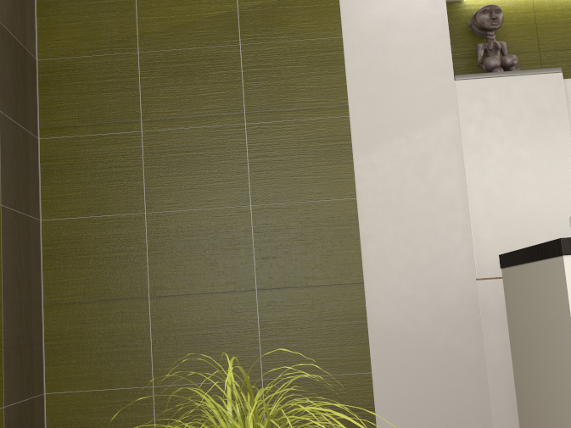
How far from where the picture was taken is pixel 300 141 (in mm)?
3736

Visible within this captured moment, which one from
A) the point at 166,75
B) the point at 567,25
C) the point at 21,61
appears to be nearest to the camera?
the point at 21,61

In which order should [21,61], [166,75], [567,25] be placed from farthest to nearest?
1. [567,25]
2. [166,75]
3. [21,61]

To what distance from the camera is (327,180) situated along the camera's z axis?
3712 millimetres

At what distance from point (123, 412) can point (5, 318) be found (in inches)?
30.8

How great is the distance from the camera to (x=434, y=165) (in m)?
3.73

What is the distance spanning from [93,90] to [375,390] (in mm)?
2028

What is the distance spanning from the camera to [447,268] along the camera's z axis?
3659 mm

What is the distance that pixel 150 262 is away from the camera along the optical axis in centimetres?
366

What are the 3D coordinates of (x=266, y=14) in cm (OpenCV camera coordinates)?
(-10, -102, 382)

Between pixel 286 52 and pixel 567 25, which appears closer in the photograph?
pixel 286 52

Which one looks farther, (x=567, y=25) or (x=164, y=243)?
(x=567, y=25)

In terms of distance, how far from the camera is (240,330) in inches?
142

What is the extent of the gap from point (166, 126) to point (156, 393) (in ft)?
4.28

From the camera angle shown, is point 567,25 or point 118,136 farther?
point 567,25

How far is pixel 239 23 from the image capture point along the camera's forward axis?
382 cm

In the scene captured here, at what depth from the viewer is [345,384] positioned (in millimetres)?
3584

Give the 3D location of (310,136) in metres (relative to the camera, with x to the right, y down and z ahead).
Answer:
(0.13, -0.39, 3.74)

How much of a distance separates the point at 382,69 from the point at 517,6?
1099 millimetres

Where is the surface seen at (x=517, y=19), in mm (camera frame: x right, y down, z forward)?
(1315, -1110, 4318)

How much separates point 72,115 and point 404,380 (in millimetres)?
2085

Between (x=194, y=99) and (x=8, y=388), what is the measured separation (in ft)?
5.31

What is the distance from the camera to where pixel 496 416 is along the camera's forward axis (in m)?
3.57
